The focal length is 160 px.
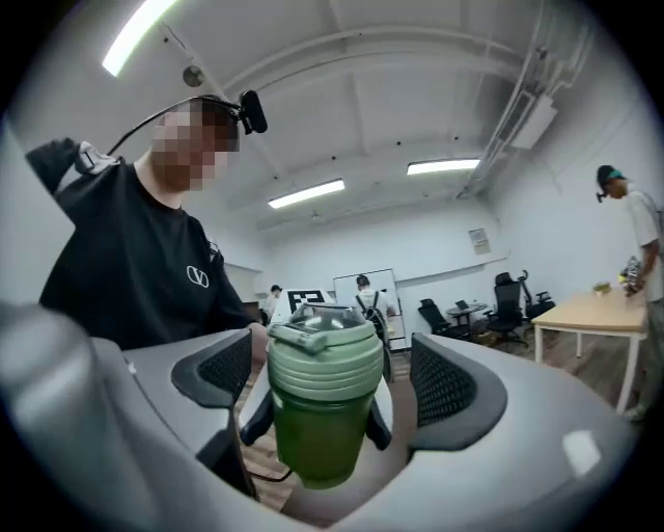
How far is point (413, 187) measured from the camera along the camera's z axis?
3075mm

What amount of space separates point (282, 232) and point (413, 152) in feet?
11.589

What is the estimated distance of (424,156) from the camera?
2.317 metres

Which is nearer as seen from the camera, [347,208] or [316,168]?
[316,168]

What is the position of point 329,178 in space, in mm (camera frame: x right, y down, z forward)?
(-16, -1560, 2814)

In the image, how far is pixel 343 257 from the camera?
3541 millimetres

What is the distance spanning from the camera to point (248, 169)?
7.825 feet

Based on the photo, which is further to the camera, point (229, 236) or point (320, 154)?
point (229, 236)

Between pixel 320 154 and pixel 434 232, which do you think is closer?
pixel 320 154

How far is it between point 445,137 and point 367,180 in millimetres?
1655

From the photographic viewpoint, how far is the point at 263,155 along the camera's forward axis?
2.171 meters

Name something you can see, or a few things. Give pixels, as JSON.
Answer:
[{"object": "lid", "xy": [322, 362]}]

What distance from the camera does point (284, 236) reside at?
13.408 feet

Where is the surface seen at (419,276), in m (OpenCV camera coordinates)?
(1.873, 0.369, 3.007)

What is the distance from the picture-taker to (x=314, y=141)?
2.078 metres

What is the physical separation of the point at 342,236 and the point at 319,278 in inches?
44.99

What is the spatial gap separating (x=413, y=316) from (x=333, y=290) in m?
1.798

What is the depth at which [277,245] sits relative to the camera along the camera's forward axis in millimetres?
4094
